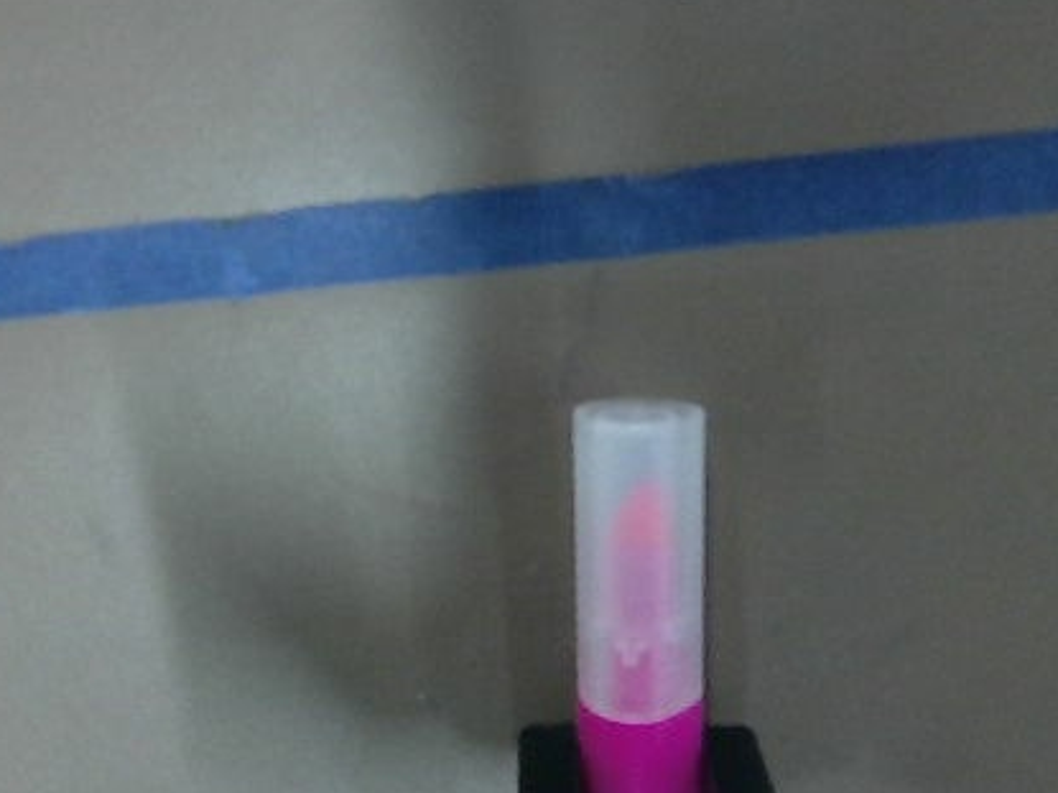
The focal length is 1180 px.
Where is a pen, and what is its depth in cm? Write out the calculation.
Pixel: (636, 450)
Edges: (579, 692), (702, 692)
Size in the image = 702 − 579 = 123 px
True size ≈ 1.5 cm
Depth = focal length × true size / size in the image = 1180 × 1.5 / 123 = 14.4 cm
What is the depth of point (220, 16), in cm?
14.6
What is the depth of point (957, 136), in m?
0.15
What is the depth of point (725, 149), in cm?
14.7
